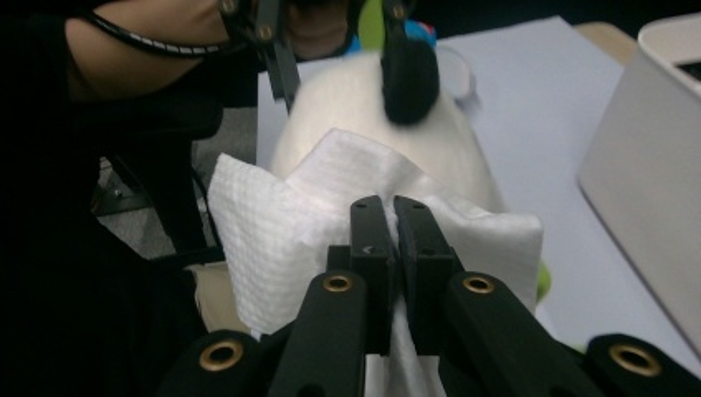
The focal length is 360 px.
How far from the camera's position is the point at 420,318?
3.04 inches

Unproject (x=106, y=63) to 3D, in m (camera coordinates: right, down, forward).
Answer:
(-0.242, -0.134, 0.354)

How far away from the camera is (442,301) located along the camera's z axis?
2.94 inches

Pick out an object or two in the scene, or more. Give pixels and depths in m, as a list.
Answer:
- white wipe [290, 224]: 0.106 m

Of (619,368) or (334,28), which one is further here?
(334,28)

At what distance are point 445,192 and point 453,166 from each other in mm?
22

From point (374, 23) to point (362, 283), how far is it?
166mm

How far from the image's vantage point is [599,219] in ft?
1.099

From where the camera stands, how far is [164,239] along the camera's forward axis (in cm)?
124.2

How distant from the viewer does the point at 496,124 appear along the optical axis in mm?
436

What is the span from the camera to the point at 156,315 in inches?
14.94

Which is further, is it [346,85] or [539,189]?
[539,189]

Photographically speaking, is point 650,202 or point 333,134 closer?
point 333,134

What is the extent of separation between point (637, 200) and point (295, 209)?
0.296m

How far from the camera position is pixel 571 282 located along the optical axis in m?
0.299

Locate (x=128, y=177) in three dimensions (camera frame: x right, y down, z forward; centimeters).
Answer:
(-86.1, -8.0, 138.4)

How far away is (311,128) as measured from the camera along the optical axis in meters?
0.150

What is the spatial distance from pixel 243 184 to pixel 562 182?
353 mm
